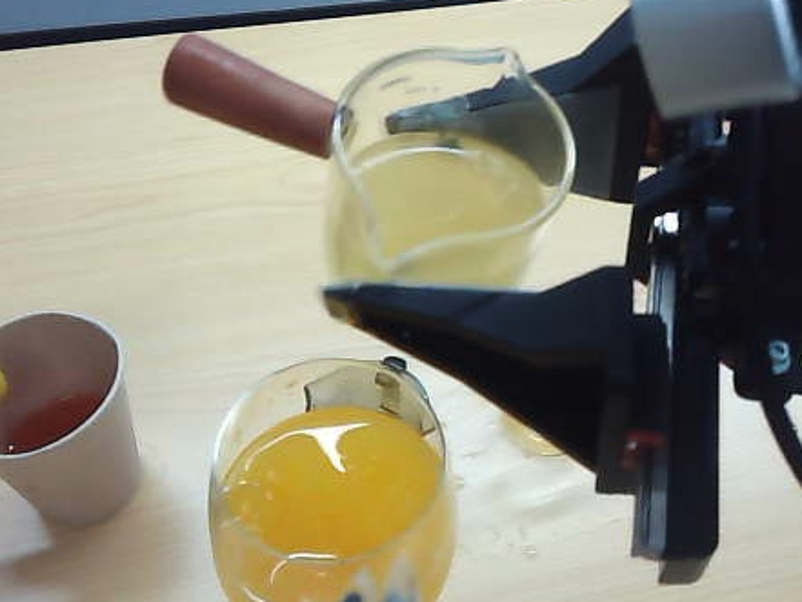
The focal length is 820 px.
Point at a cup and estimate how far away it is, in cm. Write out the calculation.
Location: (442, 179)
Edges: (329, 159), (574, 171)
Size in pixels = sqrt((574 - 329)**2 + (171 - 159)**2) = 245 px
True size ~ 5.9 cm
Depth = focal length * true size / size in pixels = 820 * 5.9 / 245 = 19.7 cm
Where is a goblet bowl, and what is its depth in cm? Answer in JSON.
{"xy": [328, 499], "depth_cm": 23.9}
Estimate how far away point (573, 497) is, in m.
0.45
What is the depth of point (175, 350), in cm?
48.8
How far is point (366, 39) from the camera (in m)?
0.70
